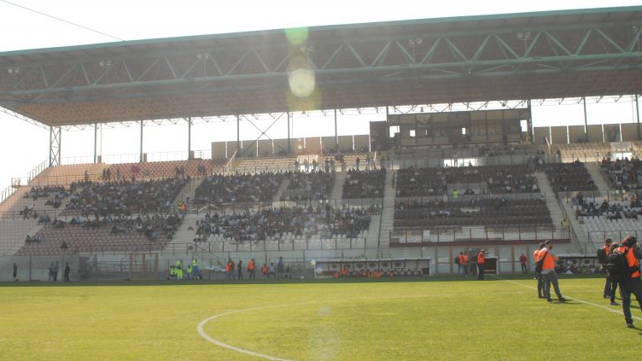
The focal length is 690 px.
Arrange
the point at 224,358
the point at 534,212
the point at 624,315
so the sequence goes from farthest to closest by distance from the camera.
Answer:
the point at 534,212
the point at 624,315
the point at 224,358

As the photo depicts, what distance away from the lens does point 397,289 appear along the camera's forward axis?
27202mm

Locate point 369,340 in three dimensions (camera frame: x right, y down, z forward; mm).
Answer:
(865, 2864, 12341)

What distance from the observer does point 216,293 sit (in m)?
27.6

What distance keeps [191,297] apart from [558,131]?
5102cm

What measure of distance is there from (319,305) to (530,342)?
353 inches

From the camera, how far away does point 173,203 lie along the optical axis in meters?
58.2

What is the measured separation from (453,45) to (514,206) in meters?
12.3

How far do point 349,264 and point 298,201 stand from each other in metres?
14.8

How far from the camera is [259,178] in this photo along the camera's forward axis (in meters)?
60.3

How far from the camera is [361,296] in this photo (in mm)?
23351

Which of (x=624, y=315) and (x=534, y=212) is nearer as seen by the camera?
(x=624, y=315)

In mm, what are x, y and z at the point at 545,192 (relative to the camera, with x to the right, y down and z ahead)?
(16855, 896, 51595)

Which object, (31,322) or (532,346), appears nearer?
(532,346)

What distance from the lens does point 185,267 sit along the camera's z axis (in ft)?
142

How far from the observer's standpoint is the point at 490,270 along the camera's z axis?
3941 centimetres

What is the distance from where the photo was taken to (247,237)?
1932 inches

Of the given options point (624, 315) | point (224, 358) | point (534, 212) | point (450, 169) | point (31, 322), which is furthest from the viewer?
point (450, 169)

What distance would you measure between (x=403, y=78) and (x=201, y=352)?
3931 centimetres

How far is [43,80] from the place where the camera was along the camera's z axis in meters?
51.6

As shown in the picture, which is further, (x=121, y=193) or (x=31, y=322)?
(x=121, y=193)

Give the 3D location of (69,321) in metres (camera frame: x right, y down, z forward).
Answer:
(-6.18, 3.46, 16.89)

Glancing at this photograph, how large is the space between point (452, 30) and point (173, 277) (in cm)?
2434
